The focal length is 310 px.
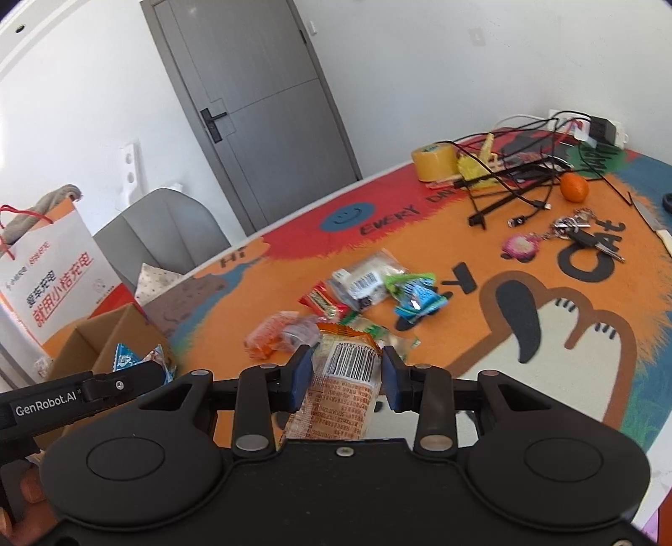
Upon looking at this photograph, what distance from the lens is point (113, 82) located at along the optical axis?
1207 mm

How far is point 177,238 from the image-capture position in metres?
0.924

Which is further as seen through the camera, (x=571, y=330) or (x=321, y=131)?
(x=321, y=131)

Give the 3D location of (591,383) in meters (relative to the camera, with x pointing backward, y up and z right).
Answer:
(-0.163, -0.076, 0.177)

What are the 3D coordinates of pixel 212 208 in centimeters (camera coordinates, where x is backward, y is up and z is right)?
(-181.6, 43.0, -83.0)

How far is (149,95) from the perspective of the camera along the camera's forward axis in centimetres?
135.0

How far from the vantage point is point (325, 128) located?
185.7 centimetres

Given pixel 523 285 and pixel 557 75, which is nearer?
pixel 523 285

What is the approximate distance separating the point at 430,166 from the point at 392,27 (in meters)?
0.825

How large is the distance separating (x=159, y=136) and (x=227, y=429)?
1870 mm

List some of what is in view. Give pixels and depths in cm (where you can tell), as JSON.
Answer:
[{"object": "grey chair", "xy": [164, 240], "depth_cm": 90.2}, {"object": "yellow tape roll", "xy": [435, 162], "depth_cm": 48.7}, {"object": "orange barcoded snack packet", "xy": [342, 391], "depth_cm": 12.0}, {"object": "knife", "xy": [655, 223]}, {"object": "orange fruit", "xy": [573, 187], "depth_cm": 31.4}]

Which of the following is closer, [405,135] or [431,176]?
[431,176]

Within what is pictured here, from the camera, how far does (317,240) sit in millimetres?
476

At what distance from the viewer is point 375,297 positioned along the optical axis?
310 mm

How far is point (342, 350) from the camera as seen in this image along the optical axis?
13.0 centimetres

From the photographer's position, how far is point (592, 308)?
0.683ft

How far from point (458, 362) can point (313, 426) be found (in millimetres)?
153

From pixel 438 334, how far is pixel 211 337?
0.273 metres
